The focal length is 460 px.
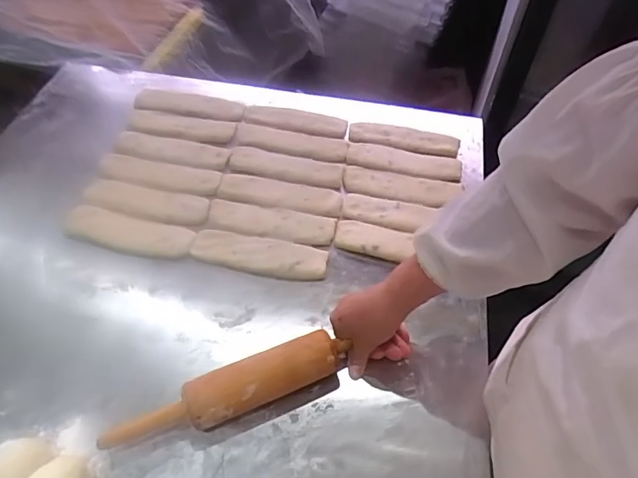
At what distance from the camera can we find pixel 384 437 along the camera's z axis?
516 millimetres

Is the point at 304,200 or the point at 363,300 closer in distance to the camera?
the point at 363,300

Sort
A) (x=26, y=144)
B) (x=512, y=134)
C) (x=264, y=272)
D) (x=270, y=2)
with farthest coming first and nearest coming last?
(x=270, y=2), (x=26, y=144), (x=264, y=272), (x=512, y=134)

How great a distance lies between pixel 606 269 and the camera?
0.784 ft

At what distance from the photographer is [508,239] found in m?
0.373

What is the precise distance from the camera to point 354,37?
1110 millimetres

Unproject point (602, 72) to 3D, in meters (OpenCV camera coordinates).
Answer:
(0.196, -0.115, 0.304)

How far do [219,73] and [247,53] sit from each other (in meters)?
0.087

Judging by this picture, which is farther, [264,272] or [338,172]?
[338,172]

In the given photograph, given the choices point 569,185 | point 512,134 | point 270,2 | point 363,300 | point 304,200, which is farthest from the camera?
point 270,2

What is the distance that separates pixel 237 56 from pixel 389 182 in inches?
21.24

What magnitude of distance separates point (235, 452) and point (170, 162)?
1.464 ft

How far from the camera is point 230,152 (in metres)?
0.752

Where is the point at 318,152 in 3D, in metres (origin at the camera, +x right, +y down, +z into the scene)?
(0.000, -0.143, 0.753)

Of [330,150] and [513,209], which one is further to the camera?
[330,150]

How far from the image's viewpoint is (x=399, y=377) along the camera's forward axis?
1.808 ft

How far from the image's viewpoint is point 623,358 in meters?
0.213

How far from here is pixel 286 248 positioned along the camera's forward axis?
0.641m

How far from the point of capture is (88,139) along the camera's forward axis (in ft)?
2.812

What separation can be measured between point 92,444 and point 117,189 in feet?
1.170

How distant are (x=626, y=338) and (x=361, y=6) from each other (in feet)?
3.220

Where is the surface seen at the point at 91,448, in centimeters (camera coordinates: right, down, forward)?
(-24.5, 22.7, 51.5)

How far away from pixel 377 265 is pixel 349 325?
137 mm
